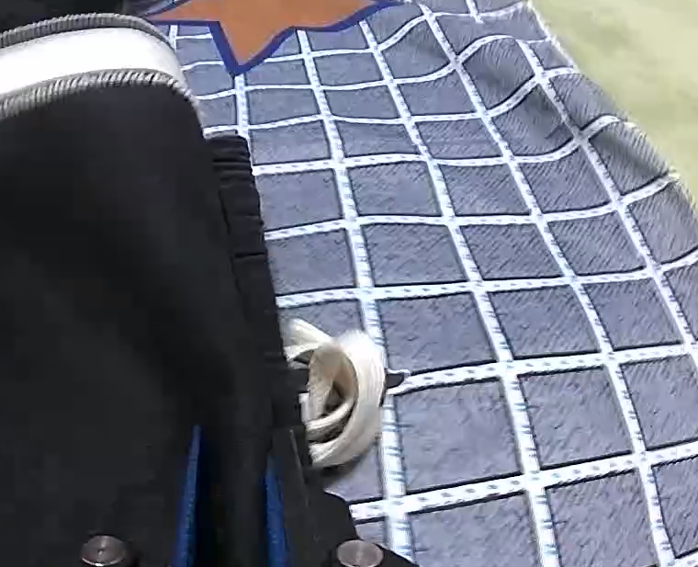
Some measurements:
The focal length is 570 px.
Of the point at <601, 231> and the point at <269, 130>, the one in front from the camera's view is the point at <601, 231>.
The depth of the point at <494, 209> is 0.238 meters.
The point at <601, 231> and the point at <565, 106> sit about 0.068 meters from each other.
